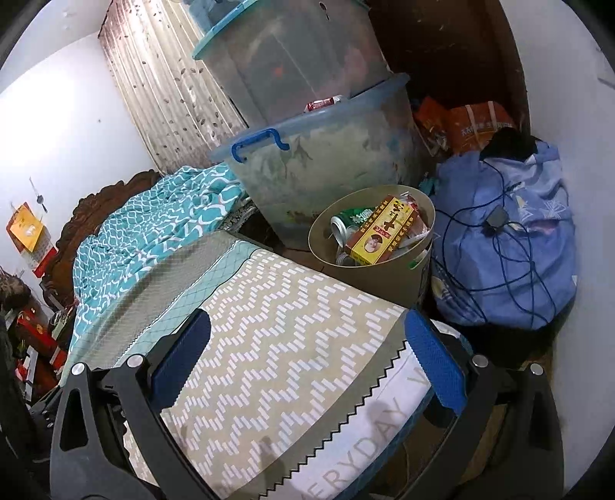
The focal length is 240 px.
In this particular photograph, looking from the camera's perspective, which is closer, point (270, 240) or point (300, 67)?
point (300, 67)

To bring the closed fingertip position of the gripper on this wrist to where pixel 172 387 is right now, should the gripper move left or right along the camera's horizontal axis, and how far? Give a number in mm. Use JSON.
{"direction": "left", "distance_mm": 51}

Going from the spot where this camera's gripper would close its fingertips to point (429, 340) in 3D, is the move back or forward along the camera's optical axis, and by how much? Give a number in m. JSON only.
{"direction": "back", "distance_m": 0.046}

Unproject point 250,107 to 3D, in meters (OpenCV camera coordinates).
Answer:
(-0.145, -0.356, 0.516)

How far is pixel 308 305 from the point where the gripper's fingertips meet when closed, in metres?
0.144

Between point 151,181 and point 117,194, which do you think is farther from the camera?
point 151,181

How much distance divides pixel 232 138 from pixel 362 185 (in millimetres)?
417

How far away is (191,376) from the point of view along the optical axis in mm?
247

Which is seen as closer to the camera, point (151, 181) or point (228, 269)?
point (228, 269)

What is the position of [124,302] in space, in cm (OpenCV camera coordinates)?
(-50.5, 15.1, 50.0)

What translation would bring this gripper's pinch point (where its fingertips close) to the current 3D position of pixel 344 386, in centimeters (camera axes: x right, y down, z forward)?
(3.1, 8.4, 5.2)

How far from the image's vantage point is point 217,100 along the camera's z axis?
4.005ft

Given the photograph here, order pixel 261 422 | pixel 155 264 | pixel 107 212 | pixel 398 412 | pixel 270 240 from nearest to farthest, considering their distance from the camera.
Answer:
1. pixel 398 412
2. pixel 261 422
3. pixel 155 264
4. pixel 270 240
5. pixel 107 212

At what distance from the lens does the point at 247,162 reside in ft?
1.843

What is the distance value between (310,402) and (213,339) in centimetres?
17.1

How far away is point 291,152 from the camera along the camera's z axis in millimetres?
470

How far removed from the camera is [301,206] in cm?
58.2

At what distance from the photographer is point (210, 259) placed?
48.9 cm

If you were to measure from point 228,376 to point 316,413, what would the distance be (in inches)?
4.56

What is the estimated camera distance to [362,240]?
1.082 ft

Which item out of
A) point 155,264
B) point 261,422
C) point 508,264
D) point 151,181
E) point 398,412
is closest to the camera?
point 398,412

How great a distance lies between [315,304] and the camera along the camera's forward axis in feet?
0.872

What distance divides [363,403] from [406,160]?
2.030 feet

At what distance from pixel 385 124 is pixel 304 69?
213mm

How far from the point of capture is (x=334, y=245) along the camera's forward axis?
44.6cm

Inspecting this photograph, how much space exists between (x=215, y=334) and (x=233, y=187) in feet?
1.945

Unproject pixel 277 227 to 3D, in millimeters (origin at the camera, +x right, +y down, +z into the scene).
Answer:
(-90, -63, 714)
